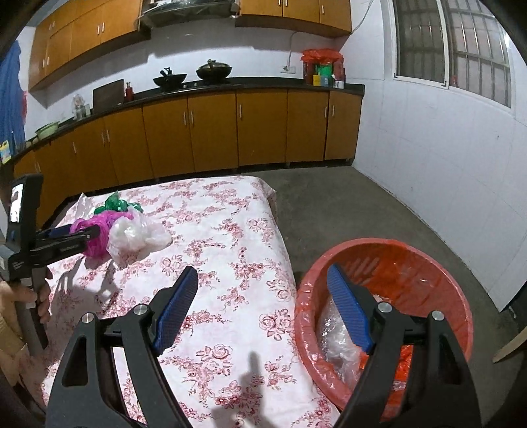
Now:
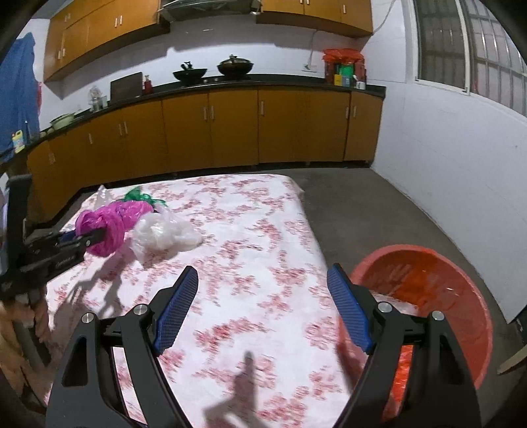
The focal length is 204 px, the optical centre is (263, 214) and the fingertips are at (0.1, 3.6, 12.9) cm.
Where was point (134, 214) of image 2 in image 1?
[111, 219]
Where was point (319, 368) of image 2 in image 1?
[275, 358]
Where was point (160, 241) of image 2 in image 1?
[132, 243]
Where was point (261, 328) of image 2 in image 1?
[219, 319]
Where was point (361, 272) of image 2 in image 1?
[320, 266]
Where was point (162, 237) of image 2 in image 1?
[135, 240]
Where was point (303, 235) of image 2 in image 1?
[266, 232]
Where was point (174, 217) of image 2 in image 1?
[147, 220]
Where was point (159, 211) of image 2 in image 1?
[133, 216]
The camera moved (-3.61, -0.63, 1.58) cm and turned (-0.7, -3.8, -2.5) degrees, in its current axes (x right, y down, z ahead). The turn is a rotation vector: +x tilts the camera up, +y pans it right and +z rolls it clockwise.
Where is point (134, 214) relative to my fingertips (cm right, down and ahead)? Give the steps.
Match in image 1: (111, 219)
Lens distortion: too large to triangulate
Depth by eye ≈ 25.3 cm
Right of the camera ≈ -18.6 cm
Down from the camera ≈ 0.0 cm
From the fingertips = (right, down, depth) - fingertips = (-18.6, 0.0, 25.3) - (0.1, 3.6, 12.9) = (-18.7, -3.6, 12.4) cm
If I closed now, would that point be between the fingertips? no
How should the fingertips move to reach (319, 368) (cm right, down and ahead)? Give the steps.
Match in image 1: (275, 358)
Lens distortion: too large to triangulate
Depth by eye ≈ 13.9 cm
Right of the camera ≈ 5.1 cm
Down from the camera ≈ 13.9 cm
From the fingertips = (right, down, depth) - fingertips = (5.1, 13.9, 13.9) - (0.1, 3.6, 12.9) = (5.0, 10.3, 1.0) cm
If I closed now, would that point be between the fingertips? no
